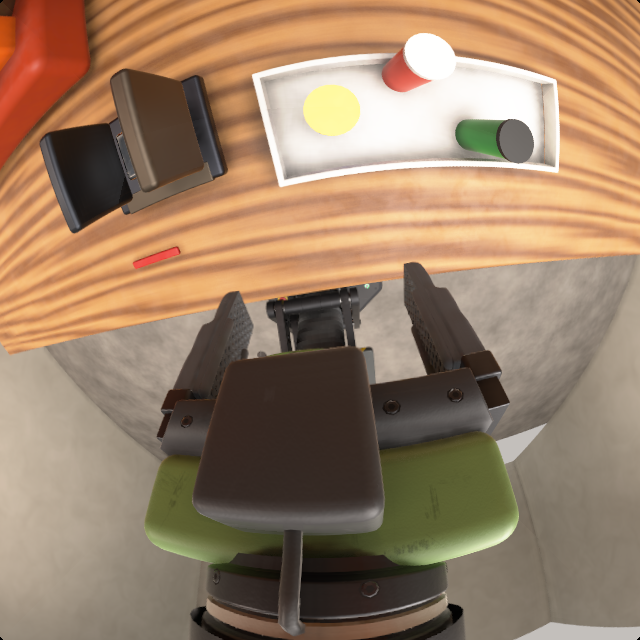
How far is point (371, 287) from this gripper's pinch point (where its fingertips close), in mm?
1056

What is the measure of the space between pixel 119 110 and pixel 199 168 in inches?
5.57

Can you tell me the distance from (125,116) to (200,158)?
13.6 cm

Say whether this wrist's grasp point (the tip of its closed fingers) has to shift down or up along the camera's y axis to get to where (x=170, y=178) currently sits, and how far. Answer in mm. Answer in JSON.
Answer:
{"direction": "up", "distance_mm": 131}

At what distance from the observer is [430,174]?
0.39 metres

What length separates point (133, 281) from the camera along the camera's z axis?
0.52 m

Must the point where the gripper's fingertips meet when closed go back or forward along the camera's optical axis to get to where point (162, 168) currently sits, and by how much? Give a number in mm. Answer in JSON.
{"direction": "forward", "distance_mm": 49}

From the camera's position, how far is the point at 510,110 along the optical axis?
28.2 centimetres

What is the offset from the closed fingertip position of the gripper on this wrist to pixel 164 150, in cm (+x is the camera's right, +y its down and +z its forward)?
(-16.0, -15.9, 4.9)

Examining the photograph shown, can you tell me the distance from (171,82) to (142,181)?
5.87 inches

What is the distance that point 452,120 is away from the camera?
1.030ft

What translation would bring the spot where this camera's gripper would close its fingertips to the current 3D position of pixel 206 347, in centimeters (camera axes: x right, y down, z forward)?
(-5.4, 2.7, -4.1)

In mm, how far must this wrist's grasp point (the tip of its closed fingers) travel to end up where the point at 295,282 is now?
380

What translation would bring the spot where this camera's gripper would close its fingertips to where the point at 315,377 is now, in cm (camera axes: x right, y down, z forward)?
(-0.3, 2.5, -10.7)

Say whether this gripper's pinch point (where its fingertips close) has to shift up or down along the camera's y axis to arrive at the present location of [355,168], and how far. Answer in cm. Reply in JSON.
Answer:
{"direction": "up", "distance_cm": 20.1}

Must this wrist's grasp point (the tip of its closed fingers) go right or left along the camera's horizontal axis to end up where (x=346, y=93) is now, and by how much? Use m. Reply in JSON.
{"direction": "right", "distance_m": 0.026}

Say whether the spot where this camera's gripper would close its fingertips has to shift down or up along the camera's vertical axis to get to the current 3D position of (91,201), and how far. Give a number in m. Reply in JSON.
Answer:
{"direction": "up", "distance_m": 0.135}

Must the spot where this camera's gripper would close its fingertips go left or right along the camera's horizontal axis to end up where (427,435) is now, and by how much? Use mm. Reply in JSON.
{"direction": "right", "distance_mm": 24}

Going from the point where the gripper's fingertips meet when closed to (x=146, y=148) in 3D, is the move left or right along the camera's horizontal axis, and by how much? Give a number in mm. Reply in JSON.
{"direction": "left", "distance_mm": 163}

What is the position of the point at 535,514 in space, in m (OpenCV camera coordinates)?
(3.594, 3.244, 2.650)
